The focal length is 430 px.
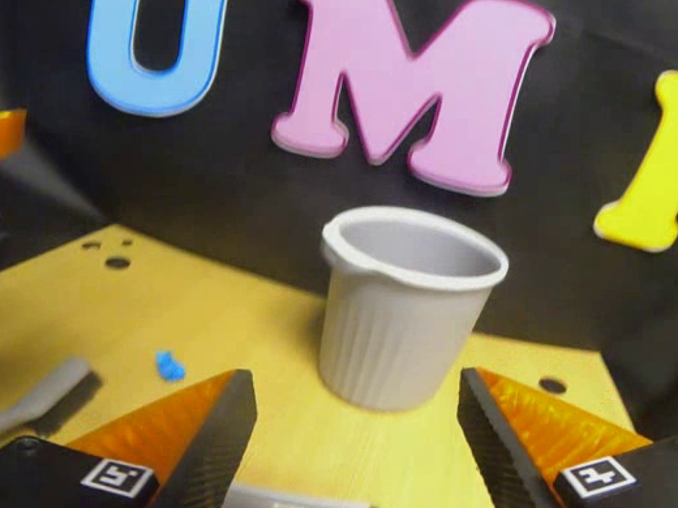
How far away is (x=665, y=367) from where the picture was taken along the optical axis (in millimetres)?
644

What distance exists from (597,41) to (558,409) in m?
0.548

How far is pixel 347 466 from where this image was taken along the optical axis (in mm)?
417

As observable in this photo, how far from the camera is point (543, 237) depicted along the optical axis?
0.575m

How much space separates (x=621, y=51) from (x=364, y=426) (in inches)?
25.66

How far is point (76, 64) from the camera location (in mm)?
555

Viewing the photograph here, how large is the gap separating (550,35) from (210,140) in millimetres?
536

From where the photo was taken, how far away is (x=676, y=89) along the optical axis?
39.5cm

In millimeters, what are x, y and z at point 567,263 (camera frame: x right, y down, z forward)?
(356, 28, 586)

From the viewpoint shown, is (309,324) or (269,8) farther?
(309,324)

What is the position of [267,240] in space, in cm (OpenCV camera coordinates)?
(-12.1, -2.5, 70.3)

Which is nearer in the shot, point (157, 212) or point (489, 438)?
point (489, 438)

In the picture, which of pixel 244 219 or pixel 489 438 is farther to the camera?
pixel 244 219

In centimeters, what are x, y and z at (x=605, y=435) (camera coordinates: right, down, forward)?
(7.1, 6.1, 8.8)

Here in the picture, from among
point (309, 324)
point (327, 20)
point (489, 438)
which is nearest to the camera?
point (489, 438)

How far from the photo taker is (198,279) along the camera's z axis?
752 mm

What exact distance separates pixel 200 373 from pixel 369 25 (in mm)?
574

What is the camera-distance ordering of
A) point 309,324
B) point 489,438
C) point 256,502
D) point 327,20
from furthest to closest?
point 309,324, point 327,20, point 256,502, point 489,438

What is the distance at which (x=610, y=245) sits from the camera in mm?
551

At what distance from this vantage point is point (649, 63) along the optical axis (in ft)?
1.305

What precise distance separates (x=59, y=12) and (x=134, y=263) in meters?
0.562

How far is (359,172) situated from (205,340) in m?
0.365

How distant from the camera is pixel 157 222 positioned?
0.737 m
